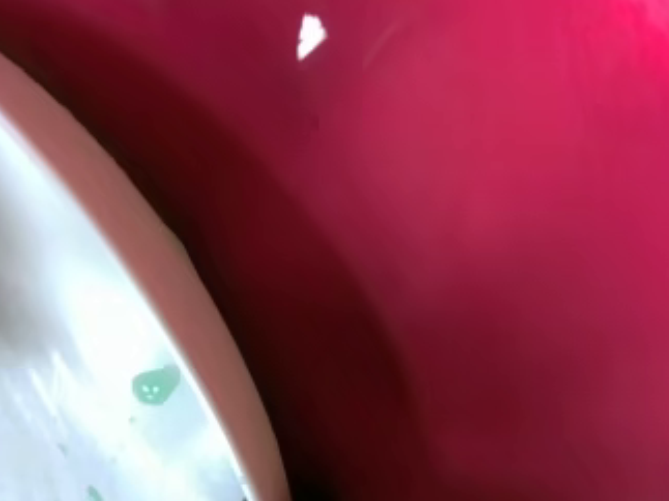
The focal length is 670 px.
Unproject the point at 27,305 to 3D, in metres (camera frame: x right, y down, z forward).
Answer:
(-0.048, 0.008, 0.101)

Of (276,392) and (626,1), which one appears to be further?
(276,392)

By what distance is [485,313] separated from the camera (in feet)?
0.251

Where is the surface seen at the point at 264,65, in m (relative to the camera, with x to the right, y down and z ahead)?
(-0.008, -0.021, 0.077)

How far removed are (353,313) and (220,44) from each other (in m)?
0.036

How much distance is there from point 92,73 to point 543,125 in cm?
5.7

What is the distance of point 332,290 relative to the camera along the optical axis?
0.083 m

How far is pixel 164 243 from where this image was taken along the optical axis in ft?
0.288

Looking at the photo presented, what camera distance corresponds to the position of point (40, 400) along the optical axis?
0.107 metres

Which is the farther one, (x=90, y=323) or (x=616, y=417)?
(x=90, y=323)

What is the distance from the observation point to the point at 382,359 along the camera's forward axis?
0.084 metres

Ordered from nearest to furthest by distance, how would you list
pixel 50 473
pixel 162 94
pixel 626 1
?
pixel 626 1, pixel 162 94, pixel 50 473

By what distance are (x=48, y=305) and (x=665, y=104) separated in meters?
0.084

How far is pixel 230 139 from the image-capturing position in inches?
3.23

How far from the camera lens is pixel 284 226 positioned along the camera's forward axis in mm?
83

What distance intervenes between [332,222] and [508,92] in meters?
0.024

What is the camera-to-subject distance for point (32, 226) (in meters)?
0.095

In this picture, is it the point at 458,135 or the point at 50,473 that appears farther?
the point at 50,473

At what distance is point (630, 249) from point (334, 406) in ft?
0.135

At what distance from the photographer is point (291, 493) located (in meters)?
0.095

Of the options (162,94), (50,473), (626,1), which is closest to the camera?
(626,1)

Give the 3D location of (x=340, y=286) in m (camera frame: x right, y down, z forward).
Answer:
(0.001, 0.004, 0.082)
